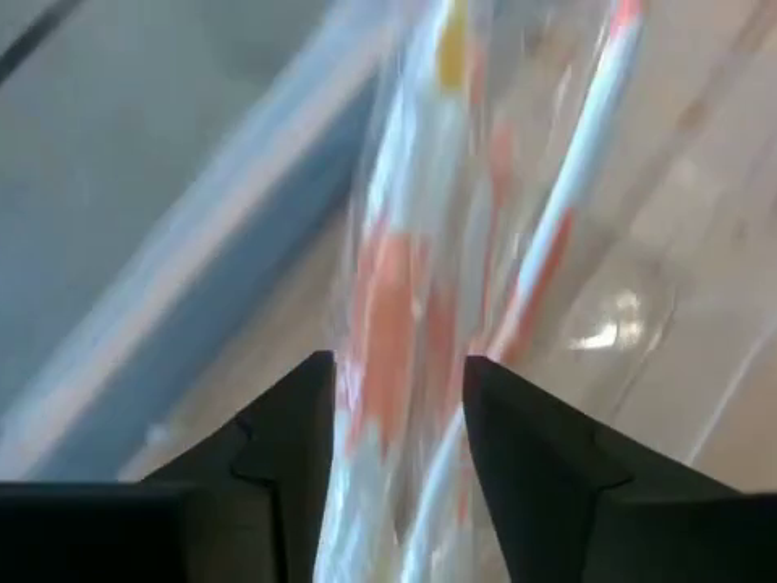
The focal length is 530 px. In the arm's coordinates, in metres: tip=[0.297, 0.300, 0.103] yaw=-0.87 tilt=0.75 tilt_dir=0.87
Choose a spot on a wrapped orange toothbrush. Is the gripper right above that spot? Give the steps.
Wrapped orange toothbrush: at (392, 326)
Going straight down, the gripper lands at: (412, 414)
Error right in the image ≈ -0.003 m
Error up in the image ≈ 0.022 m
Image right, in the arm's axes = (cos(yaw), sin(yaw)) = (cos(-0.87), sin(-0.87)) = (0.645, -0.764)
Image up, in the arm's axes = (-sin(yaw), cos(yaw)) = (0.764, 0.645)
Move = error right · image right + error up · image up = -0.003 · (0.645, -0.764) + 0.022 · (0.764, 0.645) = (0.015, 0.016) m
Target = tip + move = (0.297, 0.300) + (0.015, 0.016) = (0.312, 0.316) m
Length of the move = √(0.015² + 0.016²) = 0.022 m
Lined up (within 0.02 m)? 0.022 ≥ 0.02, so no
